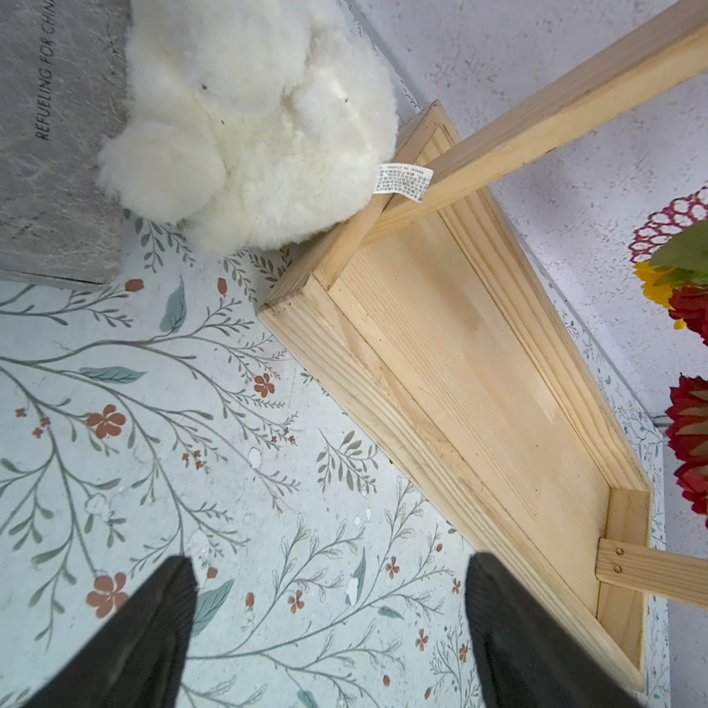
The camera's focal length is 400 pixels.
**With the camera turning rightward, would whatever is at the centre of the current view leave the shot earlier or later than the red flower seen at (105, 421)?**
later

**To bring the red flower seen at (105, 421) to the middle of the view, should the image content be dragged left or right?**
right

